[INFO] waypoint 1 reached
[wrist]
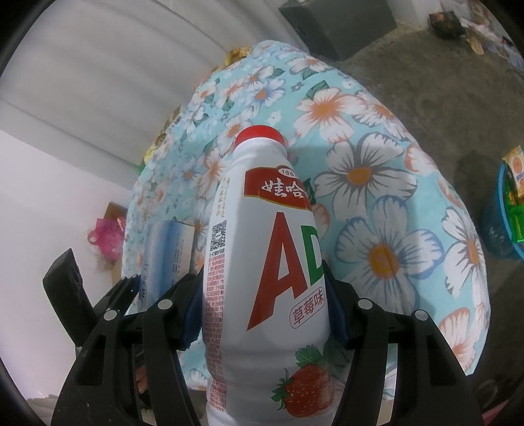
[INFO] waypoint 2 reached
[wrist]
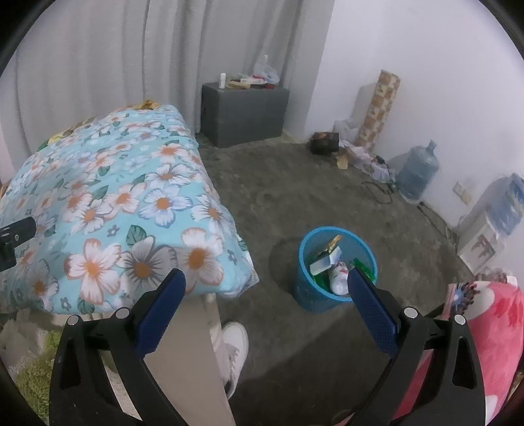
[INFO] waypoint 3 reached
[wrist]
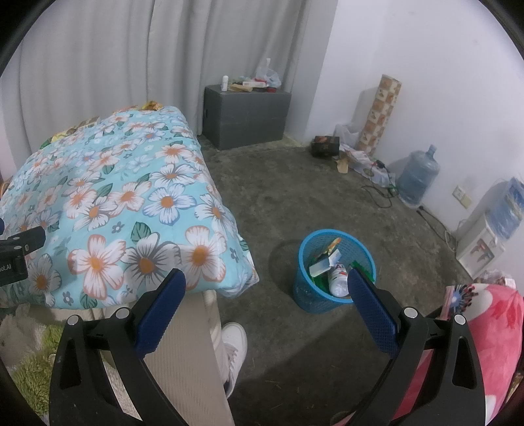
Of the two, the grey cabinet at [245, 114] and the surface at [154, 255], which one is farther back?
grey cabinet at [245, 114]
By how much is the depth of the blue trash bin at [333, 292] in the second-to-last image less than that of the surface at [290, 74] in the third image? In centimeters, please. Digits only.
82.2
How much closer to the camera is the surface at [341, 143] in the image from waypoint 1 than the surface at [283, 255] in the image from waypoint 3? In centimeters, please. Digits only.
64.5
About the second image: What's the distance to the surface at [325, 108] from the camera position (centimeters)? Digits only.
137.1
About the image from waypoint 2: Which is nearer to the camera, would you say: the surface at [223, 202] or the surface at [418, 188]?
surface at [223, 202]
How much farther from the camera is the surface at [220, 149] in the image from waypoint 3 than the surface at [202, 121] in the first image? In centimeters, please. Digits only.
95.9
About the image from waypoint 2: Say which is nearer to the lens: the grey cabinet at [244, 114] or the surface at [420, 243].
surface at [420, 243]
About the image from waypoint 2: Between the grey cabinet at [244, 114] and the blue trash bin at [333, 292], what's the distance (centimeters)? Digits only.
112.8
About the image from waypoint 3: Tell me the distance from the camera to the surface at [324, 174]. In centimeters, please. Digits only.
125.1
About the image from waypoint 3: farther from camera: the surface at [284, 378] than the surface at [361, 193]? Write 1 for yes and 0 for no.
0
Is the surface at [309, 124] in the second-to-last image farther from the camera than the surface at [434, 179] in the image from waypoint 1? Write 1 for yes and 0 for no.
1
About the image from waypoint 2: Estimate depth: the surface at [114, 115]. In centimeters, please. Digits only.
38.3
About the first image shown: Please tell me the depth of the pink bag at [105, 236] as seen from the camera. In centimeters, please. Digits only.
91.8
